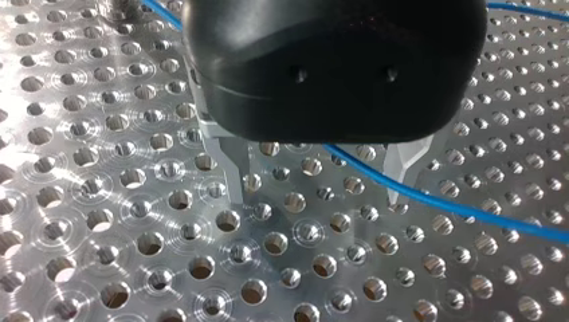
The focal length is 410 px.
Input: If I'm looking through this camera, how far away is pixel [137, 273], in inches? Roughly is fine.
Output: Around 5 inches.
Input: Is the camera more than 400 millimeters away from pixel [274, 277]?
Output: No.
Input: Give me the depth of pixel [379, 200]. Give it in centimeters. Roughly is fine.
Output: Around 17 centimeters.
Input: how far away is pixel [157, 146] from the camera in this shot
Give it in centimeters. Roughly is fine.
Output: Around 17 centimeters.
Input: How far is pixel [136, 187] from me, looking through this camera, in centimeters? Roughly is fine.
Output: Around 16 centimeters.
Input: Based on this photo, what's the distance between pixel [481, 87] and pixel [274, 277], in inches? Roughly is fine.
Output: Around 6 inches.
